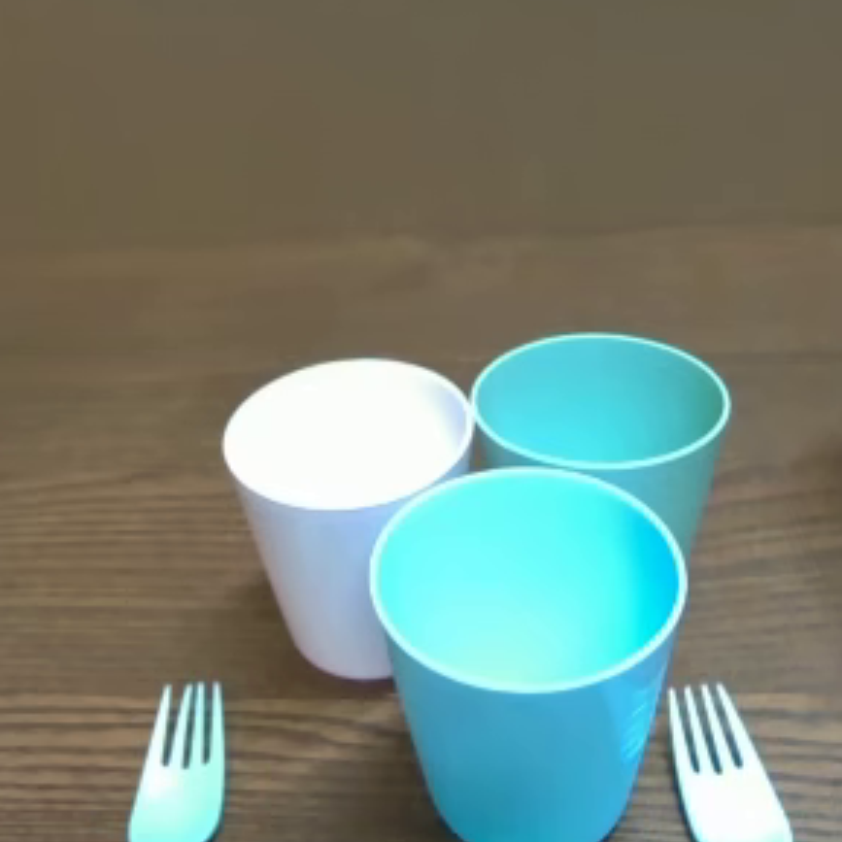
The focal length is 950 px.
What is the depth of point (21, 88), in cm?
58.8
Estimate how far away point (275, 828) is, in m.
0.26
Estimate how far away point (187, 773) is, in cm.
27.6
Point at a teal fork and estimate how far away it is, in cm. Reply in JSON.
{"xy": [182, 782], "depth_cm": 27.4}
